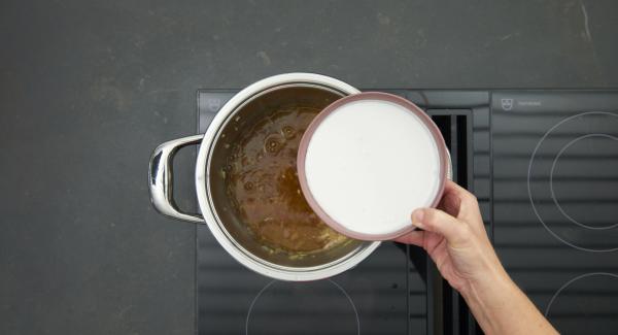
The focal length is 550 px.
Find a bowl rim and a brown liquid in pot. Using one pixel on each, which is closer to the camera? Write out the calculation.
Bowl rim: pixel (365, 98), depth ≈ 61.1 cm
Brown liquid in pot: pixel (276, 185), depth ≈ 75.4 cm
Depths: 61.1 < 75.4
Closer: bowl rim
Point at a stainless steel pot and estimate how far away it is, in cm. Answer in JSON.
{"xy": [214, 180], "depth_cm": 71.1}
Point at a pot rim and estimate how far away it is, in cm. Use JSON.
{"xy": [206, 188], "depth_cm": 67.8}
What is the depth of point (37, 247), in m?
0.98
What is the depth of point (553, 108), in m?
0.83
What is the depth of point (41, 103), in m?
0.97
